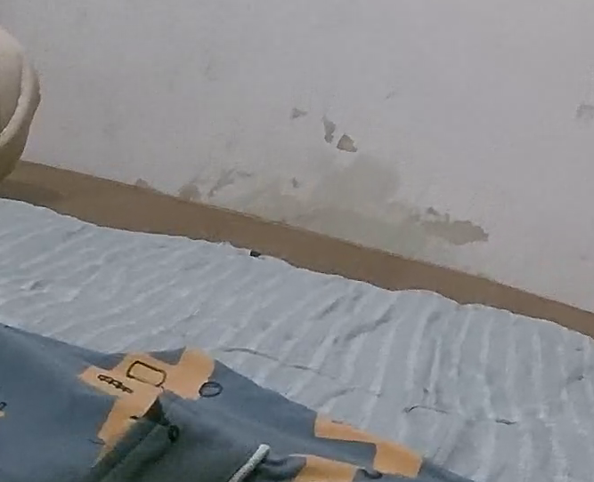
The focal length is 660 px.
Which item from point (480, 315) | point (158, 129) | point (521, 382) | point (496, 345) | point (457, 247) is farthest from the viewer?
point (158, 129)

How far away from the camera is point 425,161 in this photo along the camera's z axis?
1.39 m

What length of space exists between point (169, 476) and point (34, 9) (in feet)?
5.66

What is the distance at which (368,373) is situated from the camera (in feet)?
1.23

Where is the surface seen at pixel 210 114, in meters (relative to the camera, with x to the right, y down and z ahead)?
(-0.198, -0.294, 1.509)

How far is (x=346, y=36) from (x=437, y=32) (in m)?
0.20

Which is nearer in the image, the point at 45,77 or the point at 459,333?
the point at 459,333

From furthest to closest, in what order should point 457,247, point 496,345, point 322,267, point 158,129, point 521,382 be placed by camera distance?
point 158,129 → point 457,247 → point 322,267 → point 496,345 → point 521,382

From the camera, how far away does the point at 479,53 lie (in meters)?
1.35

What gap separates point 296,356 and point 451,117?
3.598 feet

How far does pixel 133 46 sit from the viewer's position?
5.069 ft

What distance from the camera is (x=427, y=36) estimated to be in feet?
4.51

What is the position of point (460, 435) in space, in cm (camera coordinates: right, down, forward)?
(8.0, 9.3, 30.8)

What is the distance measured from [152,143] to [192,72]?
0.627 ft

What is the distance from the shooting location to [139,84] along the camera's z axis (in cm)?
154.6

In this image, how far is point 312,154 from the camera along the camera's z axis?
145.4cm

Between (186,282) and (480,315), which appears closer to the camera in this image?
(186,282)

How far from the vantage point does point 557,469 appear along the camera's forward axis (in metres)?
0.29

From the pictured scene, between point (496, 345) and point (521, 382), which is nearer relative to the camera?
point (521, 382)

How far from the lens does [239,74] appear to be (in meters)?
1.48

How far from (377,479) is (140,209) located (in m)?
1.06

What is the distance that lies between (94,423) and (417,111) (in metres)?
1.27

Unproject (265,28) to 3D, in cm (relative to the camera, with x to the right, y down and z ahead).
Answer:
(-7.5, -48.6, 146.1)
